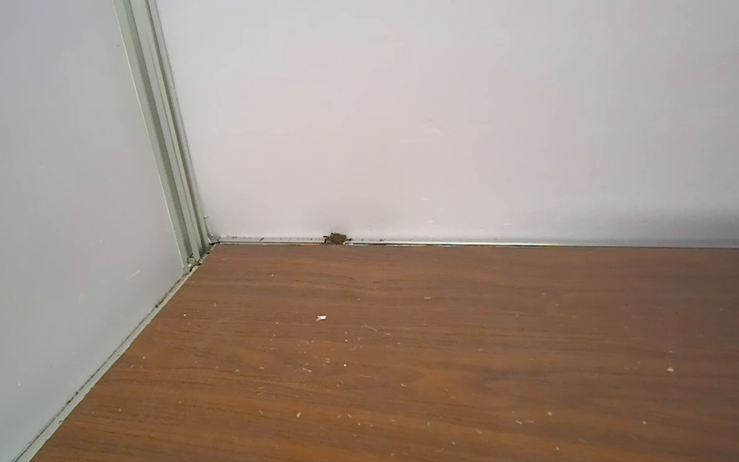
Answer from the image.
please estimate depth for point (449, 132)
47.5 centimeters.
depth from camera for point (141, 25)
42.1 centimeters.
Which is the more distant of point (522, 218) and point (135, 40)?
Point (522, 218).
